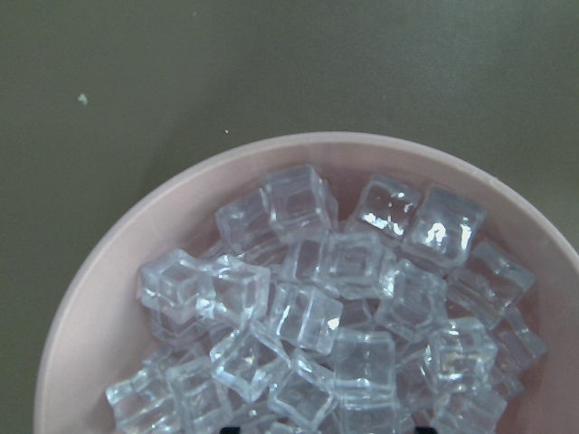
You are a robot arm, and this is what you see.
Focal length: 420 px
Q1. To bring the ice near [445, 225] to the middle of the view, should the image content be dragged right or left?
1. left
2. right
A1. 1.

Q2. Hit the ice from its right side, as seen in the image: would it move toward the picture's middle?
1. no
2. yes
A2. 2.

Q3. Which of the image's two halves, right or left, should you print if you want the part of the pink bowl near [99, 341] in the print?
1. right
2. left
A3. 2.

